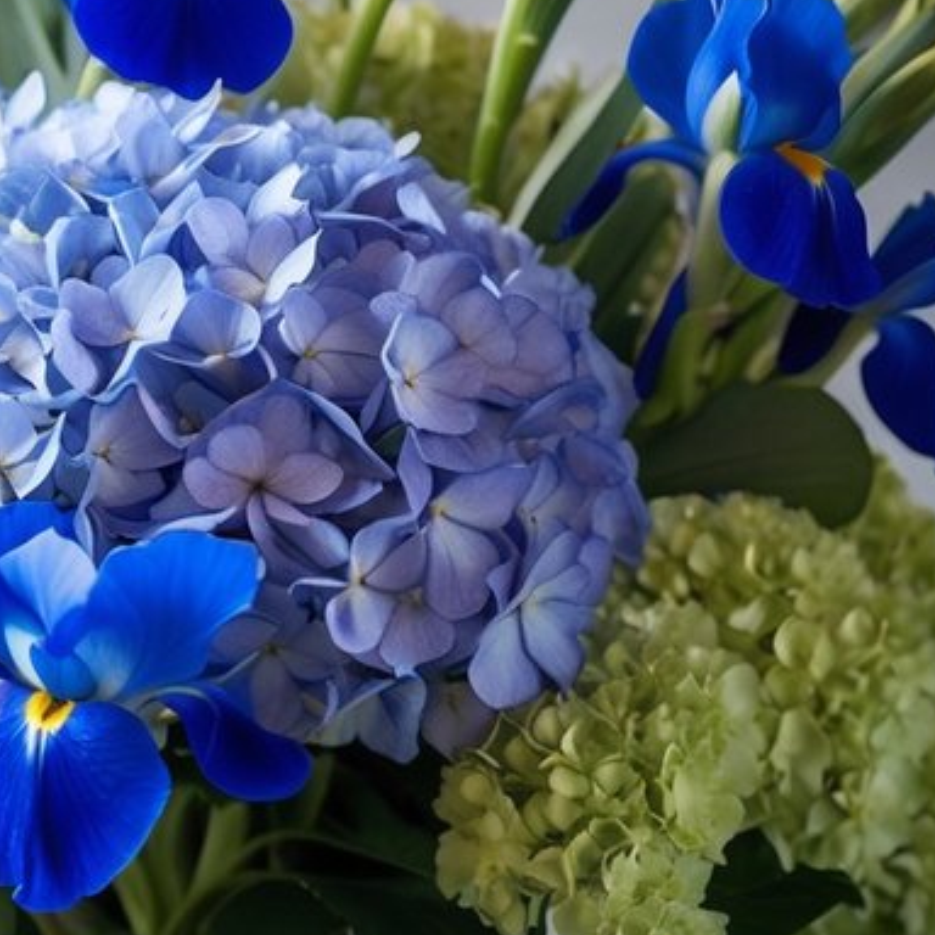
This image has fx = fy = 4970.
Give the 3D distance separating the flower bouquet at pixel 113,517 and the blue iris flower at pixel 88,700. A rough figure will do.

Looks like 5 centimetres.

